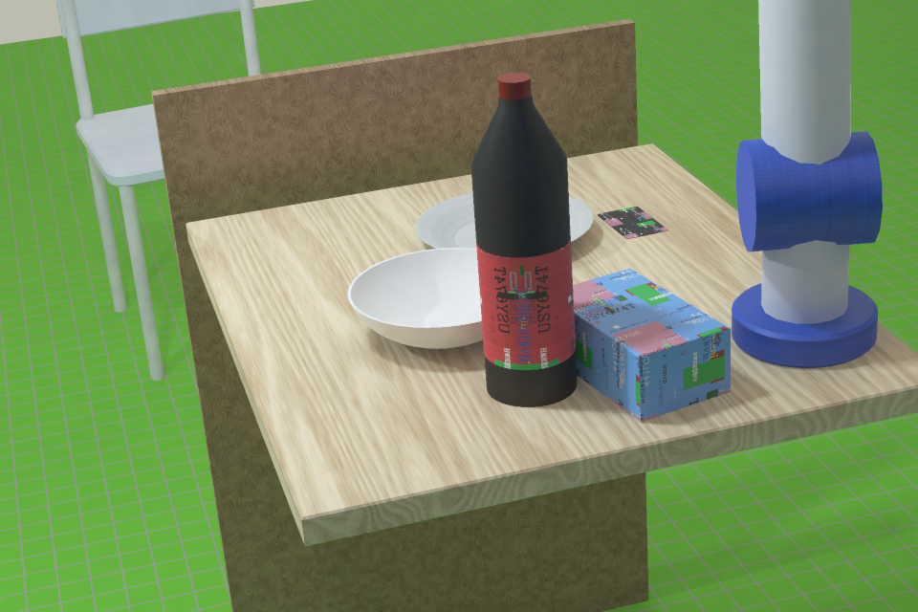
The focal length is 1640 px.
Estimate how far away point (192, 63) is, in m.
5.502
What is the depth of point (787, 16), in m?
1.497
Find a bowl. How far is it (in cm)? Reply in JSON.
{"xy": [422, 298], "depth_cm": 176.5}
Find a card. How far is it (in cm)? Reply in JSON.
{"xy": [632, 222], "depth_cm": 194.0}
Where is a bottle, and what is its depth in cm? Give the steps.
Position in the image: (524, 253)
Edge pixels: (512, 72), (535, 406)
Apparent span = √((535 − 512)² + (406 − 72)²) = 335 px
True span ≈ 31.7 cm
Distance = focal length × true span ÷ apparent span = 1640 × 31.7 ÷ 335 = 155.2 cm
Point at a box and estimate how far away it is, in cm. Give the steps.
Position in the image: (647, 345)
Edge pixels: (576, 347), (730, 341)
Apparent span = √((730 − 576)² + (347 − 341)²) = 154 px
True span ≈ 14.9 cm
Distance = focal length × true span ÷ apparent span = 1640 × 14.9 ÷ 154 = 158.7 cm
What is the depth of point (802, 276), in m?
1.572
